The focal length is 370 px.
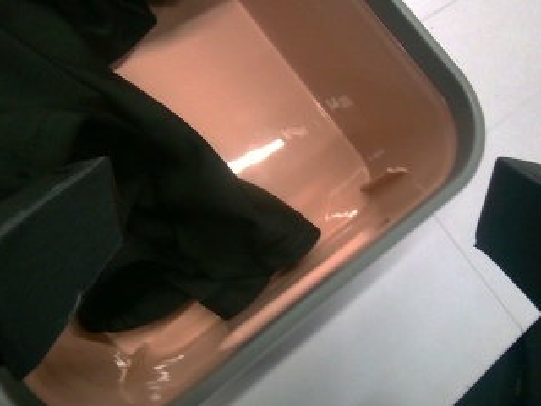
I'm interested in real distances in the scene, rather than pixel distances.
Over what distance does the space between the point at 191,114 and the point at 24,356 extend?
0.175 meters

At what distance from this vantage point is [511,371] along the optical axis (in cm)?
21.1

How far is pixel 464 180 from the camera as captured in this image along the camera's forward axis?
13.6 centimetres

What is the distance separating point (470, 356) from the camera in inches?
8.25

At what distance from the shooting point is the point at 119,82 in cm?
16.8

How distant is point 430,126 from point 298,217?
7.4 centimetres

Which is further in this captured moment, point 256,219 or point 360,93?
point 360,93

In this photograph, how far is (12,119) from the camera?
0.394ft

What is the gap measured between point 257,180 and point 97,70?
0.321ft

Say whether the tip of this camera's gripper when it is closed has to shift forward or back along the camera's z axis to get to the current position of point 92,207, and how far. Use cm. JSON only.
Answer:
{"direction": "back", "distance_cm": 3.4}

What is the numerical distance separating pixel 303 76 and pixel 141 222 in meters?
0.134

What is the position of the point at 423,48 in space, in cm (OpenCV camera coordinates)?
(6.3, -6.4, 15.1)

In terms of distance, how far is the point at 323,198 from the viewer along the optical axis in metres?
0.217

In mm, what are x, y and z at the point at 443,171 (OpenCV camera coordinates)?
(71, -13, 151)

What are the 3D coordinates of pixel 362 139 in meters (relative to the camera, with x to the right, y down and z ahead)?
(0.054, -0.037, 0.217)

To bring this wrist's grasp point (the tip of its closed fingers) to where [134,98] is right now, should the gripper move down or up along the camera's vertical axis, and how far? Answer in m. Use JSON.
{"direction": "up", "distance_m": 0.042}

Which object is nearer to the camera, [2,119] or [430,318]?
[2,119]

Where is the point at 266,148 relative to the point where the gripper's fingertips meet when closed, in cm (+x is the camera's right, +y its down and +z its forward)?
(-0.8, -2.8, 11.2)

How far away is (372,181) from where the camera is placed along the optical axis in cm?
20.8

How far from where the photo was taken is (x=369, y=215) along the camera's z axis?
0.202 metres

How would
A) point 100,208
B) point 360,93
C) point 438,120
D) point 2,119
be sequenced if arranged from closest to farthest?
point 100,208 < point 2,119 < point 438,120 < point 360,93

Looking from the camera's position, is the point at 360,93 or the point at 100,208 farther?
the point at 360,93

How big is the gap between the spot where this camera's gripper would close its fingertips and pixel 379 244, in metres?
0.041

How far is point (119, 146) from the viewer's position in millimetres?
146

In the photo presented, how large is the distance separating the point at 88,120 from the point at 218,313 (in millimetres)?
108

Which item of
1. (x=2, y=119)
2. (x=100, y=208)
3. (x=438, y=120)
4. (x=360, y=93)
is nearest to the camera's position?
(x=100, y=208)

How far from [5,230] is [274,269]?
0.458 feet
